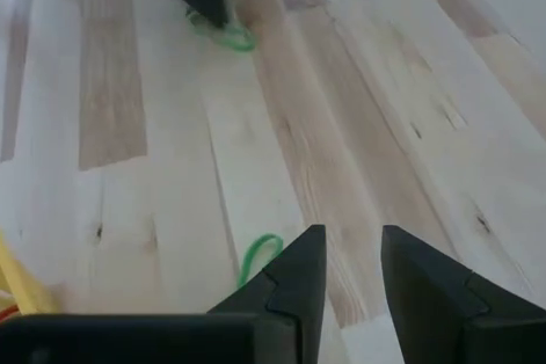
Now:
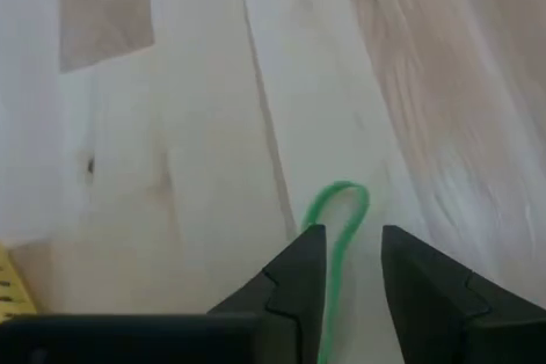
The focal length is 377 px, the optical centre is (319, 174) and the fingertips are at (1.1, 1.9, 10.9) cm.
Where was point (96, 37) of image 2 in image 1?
[105, 148]
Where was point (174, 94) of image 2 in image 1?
[159, 185]
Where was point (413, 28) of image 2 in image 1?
[311, 148]
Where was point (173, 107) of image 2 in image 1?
[158, 193]
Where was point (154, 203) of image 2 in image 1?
[144, 255]
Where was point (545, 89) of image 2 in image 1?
[384, 181]
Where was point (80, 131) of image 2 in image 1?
[92, 210]
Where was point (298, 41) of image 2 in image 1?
[242, 153]
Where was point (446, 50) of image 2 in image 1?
[330, 160]
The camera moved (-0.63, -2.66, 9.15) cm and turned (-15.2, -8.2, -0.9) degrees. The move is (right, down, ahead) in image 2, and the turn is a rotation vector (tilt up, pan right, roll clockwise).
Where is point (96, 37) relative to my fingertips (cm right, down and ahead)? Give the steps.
In image 1: (105, 148)
Lens distortion: small
With the camera's turn undone = (105, 148) rotated by (15.2, 8.2, 0.9) degrees = (163, 45)
Shift in x = 163 - 96 = 67 px
Pixels from centre = 163 - 319 = -156 px
Depth = (focal length * move right - pixels from centre * move ahead) / shift = (377 * (-0.63) - (-156) * 9.15) / 67 = (-237.51 - (-1427.4)) / 67 = 1189.89 / 67 = 17.8 cm
Right of the camera = (x - centre x) * depth / focal length = (96 - 319) * 17.8 / 377 = -10.5 cm
Down from the camera = (y - centre y) * depth / focal length = (37 - 174) * 17.8 / 377 = -6.5 cm
From the fingertips = (right, down, depth) - fingertips = (-10.5, -6.5, 17.8) - (1.1, 1.9, 10.9) = (-11.6, -8.4, 6.9) cm
Is that point where the fingertips would close? no
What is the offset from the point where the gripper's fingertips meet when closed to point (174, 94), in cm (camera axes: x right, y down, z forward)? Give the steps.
In image 1: (159, 185)
Lens distortion: small
With the camera's turn undone = (159, 185) rotated by (15.2, 8.2, 0.9) degrees = (217, 83)
Shift in x = 217 - 174 = 43 px
Pixels from centre = 217 - 319 = -102 px
Depth = (focal length * move right - pixels from centre * move ahead) / shift = (377 * (-0.63) - (-102) * 9.15) / 43 = (-237.51 - (-933.3)) / 43 = 695.79 / 43 = 16.2 cm
Right of the camera = (x - centre x) * depth / focal length = (174 - 319) * 16.2 / 377 = -6.2 cm
Down from the camera = (y - centre y) * depth / focal length = (94 - 174) * 16.2 / 377 = -3.4 cm
From the fingertips = (right, down, depth) - fingertips = (-6.2, -3.4, 16.2) - (1.1, 1.9, 10.9) = (-7.3, -5.3, 5.3) cm
Is that point where the fingertips would close? no
